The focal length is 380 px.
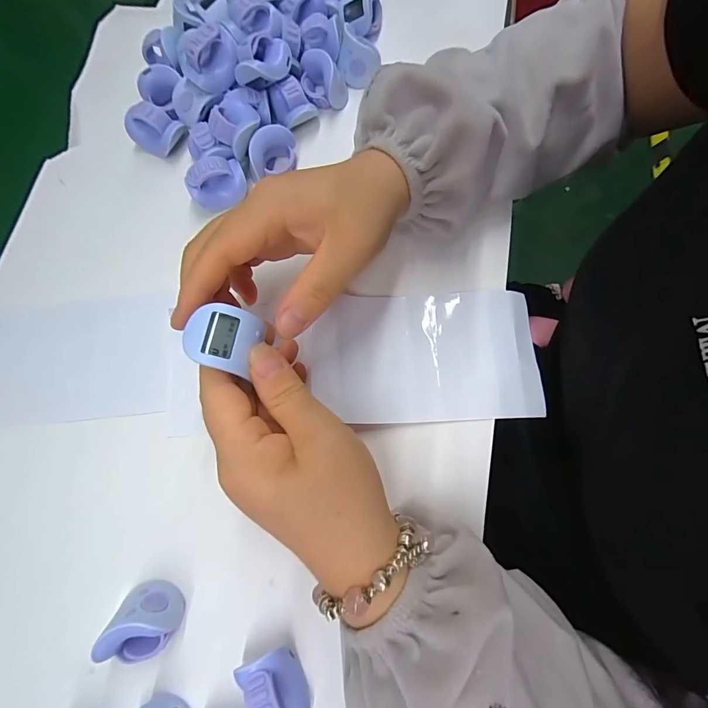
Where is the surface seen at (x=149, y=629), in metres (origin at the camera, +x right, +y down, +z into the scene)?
(-0.104, 0.140, 0.195)

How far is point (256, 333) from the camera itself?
188 mm

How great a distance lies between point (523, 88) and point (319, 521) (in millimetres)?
258

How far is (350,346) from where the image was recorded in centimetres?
24.4

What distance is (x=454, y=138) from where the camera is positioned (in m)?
0.196

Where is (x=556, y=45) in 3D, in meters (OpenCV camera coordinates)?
(0.121, -0.185, 0.230)

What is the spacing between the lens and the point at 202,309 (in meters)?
0.178

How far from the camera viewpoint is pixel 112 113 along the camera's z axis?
0.352m

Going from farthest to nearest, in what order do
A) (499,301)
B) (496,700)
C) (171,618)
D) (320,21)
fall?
(320,21) → (499,301) → (171,618) → (496,700)

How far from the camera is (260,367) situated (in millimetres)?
181

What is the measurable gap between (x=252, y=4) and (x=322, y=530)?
345 millimetres

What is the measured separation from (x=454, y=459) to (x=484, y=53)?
0.849ft

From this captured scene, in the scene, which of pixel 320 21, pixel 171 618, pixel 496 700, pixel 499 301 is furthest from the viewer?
pixel 320 21

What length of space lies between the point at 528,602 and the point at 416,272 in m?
0.200

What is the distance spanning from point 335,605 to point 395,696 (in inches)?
1.49

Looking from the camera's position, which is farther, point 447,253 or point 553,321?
point 553,321

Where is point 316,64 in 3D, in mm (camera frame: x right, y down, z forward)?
(-29, -224, 297)

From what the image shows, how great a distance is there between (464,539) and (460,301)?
150 mm

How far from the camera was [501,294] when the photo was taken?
0.264 meters

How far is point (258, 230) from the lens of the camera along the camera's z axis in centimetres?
18.3

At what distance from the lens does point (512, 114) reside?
0.223 metres

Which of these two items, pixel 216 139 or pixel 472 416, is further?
pixel 216 139

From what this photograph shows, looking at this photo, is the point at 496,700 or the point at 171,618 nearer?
the point at 496,700
